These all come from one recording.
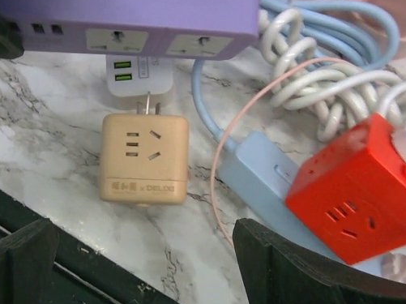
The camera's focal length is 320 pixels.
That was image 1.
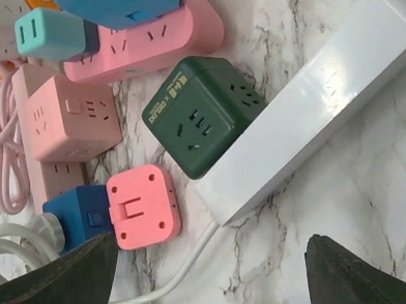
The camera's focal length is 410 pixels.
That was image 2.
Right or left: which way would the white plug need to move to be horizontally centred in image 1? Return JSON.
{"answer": "right"}

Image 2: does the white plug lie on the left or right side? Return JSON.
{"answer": "right"}

